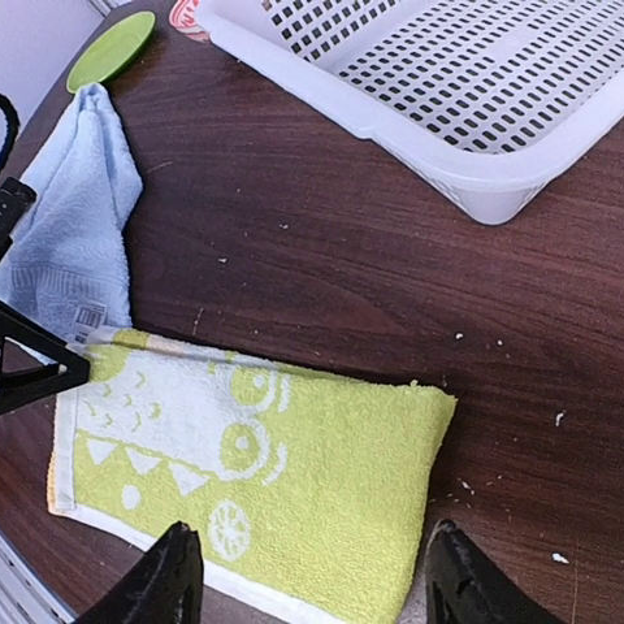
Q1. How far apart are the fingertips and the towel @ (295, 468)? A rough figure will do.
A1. 0.12 m.

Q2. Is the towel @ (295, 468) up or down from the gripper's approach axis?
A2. Down.

